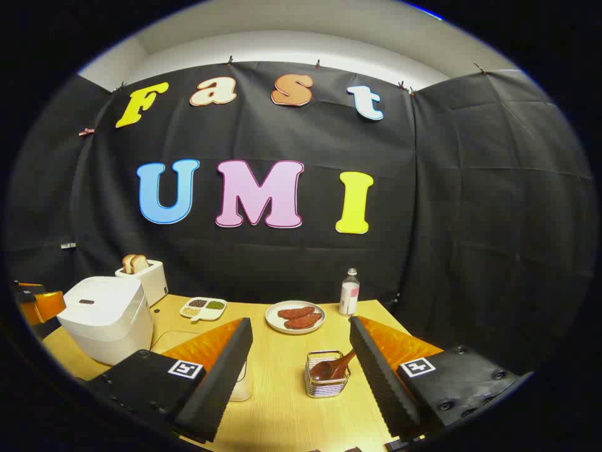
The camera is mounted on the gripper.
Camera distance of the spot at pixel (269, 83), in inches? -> approx. 29.9 in
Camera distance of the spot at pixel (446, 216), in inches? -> approx. 29.2 in
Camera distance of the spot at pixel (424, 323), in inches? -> approx. 29.1 in
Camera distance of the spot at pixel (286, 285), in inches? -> approx. 33.4 in
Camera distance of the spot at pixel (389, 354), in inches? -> approx. 3.1 in
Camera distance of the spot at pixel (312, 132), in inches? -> approx. 32.5 in
